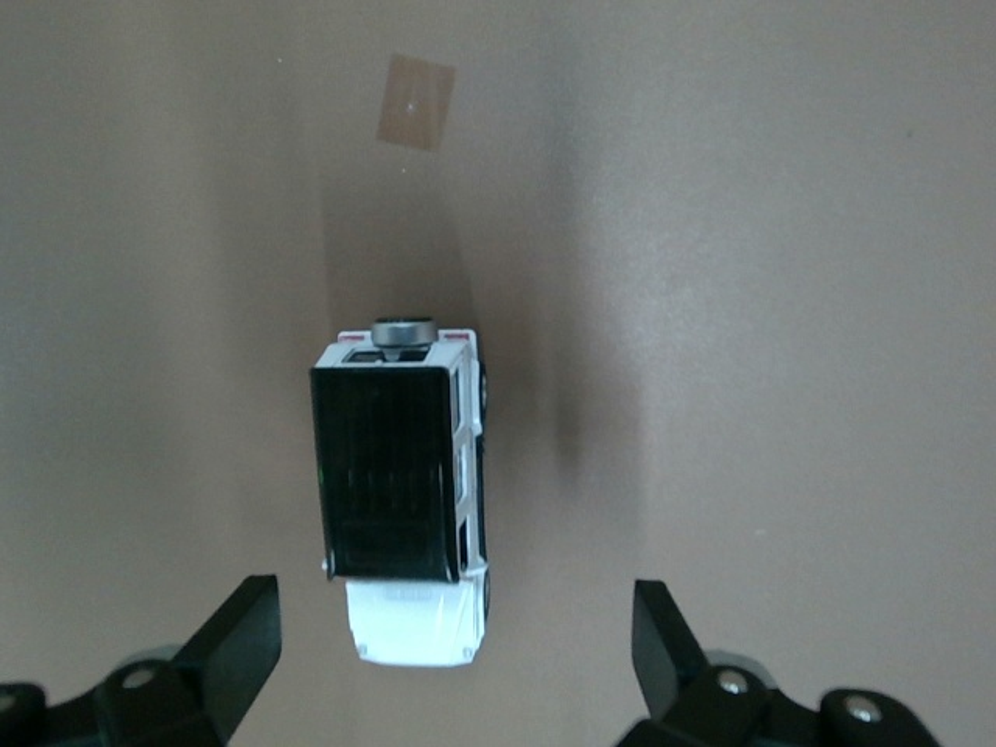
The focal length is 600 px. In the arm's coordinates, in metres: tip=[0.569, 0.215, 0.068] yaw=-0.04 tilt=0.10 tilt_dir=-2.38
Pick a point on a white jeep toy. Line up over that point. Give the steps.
White jeep toy: pixel (400, 497)
Where the gripper would land: (478, 523)
Error right in the image ≈ -0.023 m
Error up in the image ≈ 0.017 m
Image right, in the arm's axes = (cos(yaw), sin(yaw)) = (cos(-0.04), sin(-0.04)) = (0.999, -0.040)
Image up, in the arm's axes = (-sin(yaw), cos(yaw)) = (0.040, 0.999)
Move = error right × image right + error up × image up = -0.023 × (0.999, -0.040) + 0.017 × (0.040, 0.999) = (-0.022, 0.018) m
Goal = tip + move = (0.569, 0.215) + (-0.022, 0.018) = (0.547, 0.233) m
Distance to move = √((-0.022)² + 0.018²) = 0.028 m
Lined up before moving (within 0.02 m)? 0.028 ≥ 0.02, so no
